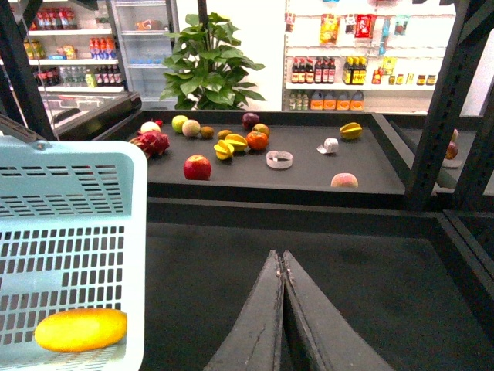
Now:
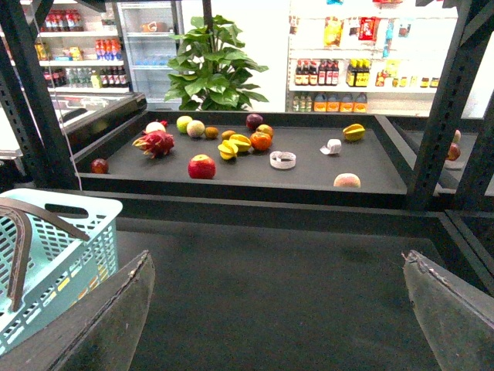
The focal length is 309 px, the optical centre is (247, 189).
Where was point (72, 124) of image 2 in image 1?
[65, 125]
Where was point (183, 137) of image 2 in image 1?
[178, 137]
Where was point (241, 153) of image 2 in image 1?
[238, 153]
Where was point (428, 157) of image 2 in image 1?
[426, 156]
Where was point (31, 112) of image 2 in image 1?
[21, 112]
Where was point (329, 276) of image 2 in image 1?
[327, 278]
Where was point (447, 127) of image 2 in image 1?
[445, 125]
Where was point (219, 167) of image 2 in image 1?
[215, 167]
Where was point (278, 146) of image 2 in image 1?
[274, 145]
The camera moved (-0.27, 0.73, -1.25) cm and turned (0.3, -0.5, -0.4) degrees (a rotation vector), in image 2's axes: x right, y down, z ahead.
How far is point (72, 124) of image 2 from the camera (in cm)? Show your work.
In image 1: (65, 125)
Lens distortion: small
Without the rotation = (65, 125) rotated by (-0.3, 0.5, 0.4) degrees = (69, 126)
Shift in x = 69 - 72 = -3 px, too small to triangulate
Estimated depth ≈ 120.0 cm
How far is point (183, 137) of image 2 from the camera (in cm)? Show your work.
In image 1: (178, 137)
Lens distortion: small
Without the rotation = (178, 137) rotated by (-0.3, 0.5, 0.4) degrees = (181, 138)
Shift in x = 181 - 183 = -2 px, too small to triangulate
Estimated depth ≈ 139.5 cm
